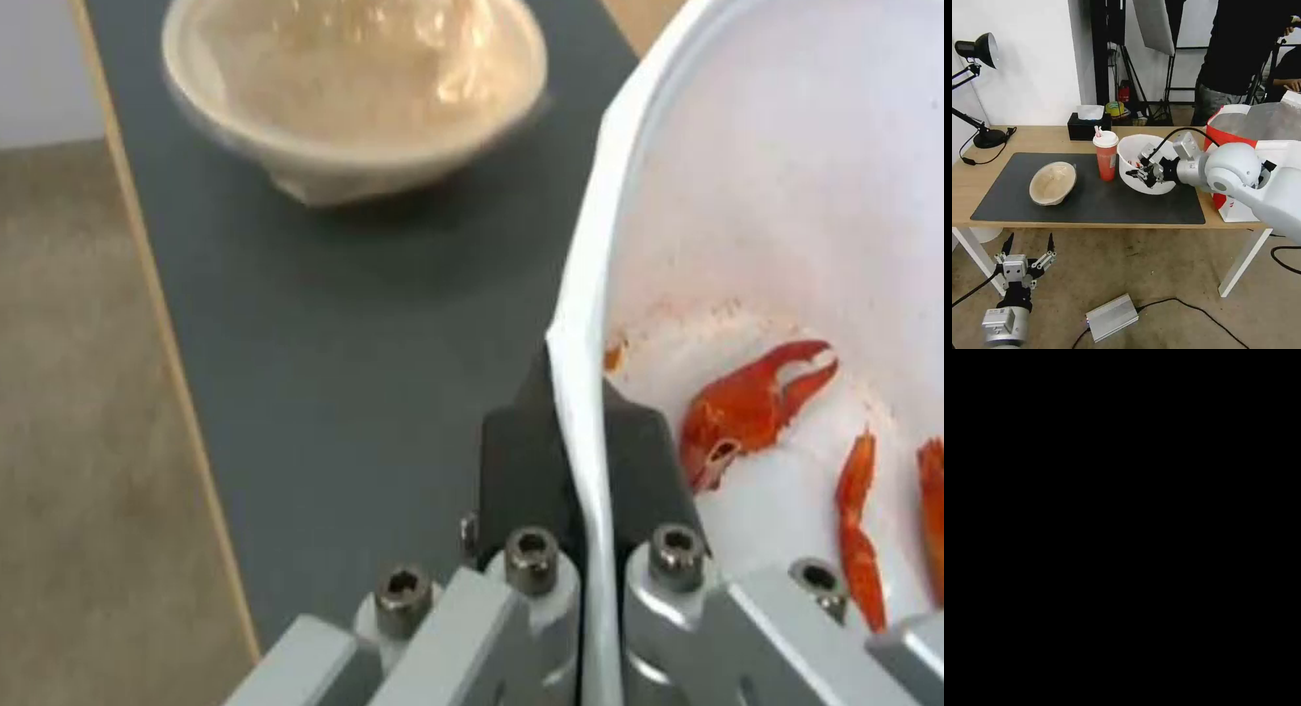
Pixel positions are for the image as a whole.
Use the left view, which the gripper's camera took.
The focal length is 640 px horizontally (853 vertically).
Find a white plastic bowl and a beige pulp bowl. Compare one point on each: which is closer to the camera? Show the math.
White plastic bowl: at (912, 219), depth ~ 19.3 cm
Beige pulp bowl: at (357, 57), depth ~ 40.8 cm
Comparison: 19.3 < 40.8
Answer: white plastic bowl
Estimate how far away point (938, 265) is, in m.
0.20
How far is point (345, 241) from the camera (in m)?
0.39
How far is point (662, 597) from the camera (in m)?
0.09
